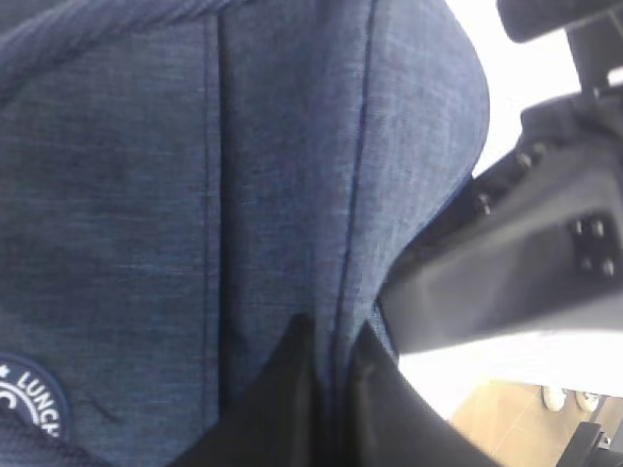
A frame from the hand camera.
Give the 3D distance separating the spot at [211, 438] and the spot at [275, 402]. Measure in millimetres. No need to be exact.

12 mm

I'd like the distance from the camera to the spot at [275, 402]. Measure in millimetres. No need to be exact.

81 mm

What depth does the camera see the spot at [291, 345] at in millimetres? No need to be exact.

103 mm

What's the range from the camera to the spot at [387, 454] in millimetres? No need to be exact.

68 mm

